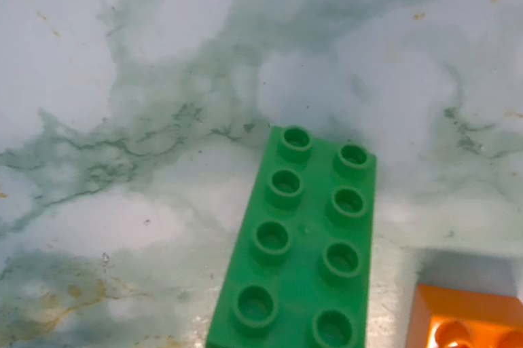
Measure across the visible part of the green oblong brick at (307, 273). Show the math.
Real size: about 3.0 cm
Endpoints: (232, 252), (368, 291)
Size in pixels = sqrt((368 - 232)^2 + (291 - 252)^2) = 141 px
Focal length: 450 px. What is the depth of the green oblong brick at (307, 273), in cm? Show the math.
Depth = focal length * real size / size in pixels = 450 * 3.0 / 141 = 9.6 cm
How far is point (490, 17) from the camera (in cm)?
13.1
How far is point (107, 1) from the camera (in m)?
0.143
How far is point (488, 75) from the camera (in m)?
0.134
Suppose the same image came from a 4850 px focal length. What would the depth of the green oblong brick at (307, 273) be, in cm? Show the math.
Depth = focal length * real size / size in pixels = 4850 * 3.0 / 141 = 103.2 cm
